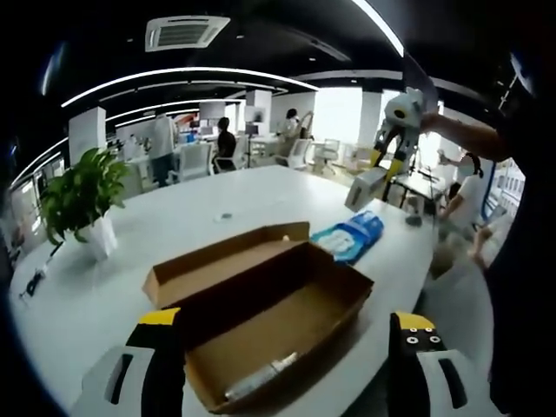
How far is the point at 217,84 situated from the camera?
4.090 m

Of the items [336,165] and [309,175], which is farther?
[336,165]

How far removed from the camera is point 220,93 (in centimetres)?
505.6

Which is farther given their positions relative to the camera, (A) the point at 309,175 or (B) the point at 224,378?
(A) the point at 309,175

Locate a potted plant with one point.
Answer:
[82,200]

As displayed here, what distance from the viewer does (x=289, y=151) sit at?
286.7 cm

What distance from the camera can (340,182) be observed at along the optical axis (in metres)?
3.591

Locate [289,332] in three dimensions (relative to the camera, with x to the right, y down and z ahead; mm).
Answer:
(3, 176, 273)

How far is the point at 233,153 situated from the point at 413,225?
2.555 meters

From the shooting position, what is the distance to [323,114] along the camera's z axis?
14.839ft

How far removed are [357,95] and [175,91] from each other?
5.468 m

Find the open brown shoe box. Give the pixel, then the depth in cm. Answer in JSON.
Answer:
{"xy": [261, 301], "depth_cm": 32.1}

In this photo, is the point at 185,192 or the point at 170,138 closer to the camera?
the point at 185,192

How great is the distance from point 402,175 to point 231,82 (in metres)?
5.445

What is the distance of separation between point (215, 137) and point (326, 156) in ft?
8.826

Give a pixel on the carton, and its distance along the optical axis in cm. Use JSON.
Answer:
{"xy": [365, 186], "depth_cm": 27.3}

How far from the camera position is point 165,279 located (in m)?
0.316

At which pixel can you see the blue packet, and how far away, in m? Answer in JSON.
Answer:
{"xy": [351, 236], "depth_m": 0.485}

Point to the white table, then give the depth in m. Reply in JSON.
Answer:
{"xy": [173, 221], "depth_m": 0.560}

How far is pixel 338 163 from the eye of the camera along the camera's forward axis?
4.642 m

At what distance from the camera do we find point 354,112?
12.960ft

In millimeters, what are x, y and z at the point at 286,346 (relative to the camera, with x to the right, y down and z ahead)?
(-2, 189, 250)

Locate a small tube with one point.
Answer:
(259,380)
